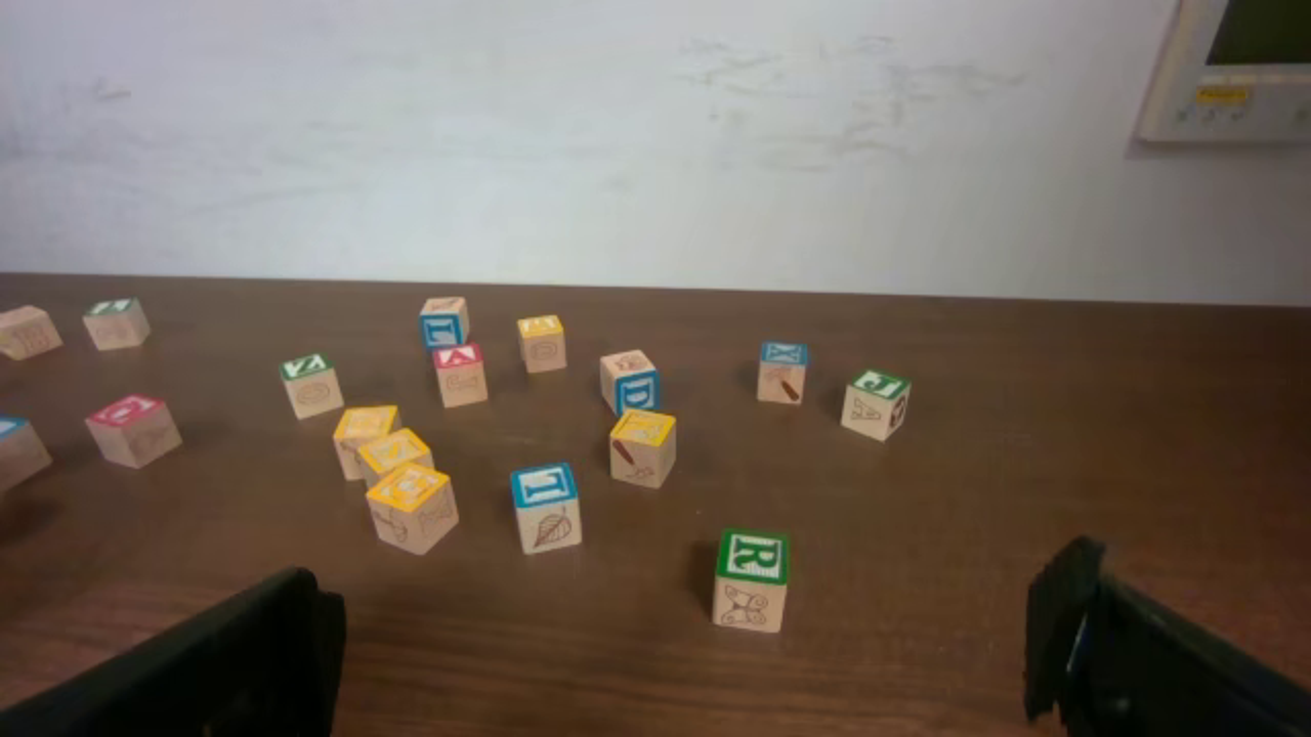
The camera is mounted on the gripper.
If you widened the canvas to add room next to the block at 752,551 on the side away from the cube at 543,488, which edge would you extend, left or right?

right

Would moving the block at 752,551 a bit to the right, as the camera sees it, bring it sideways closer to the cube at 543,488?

no

